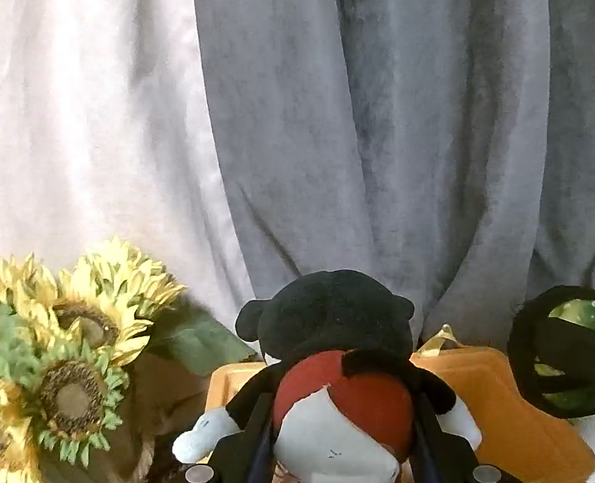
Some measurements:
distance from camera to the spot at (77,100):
319 millimetres
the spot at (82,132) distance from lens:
331 millimetres
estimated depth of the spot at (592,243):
352 millimetres
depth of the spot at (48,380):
184 millimetres
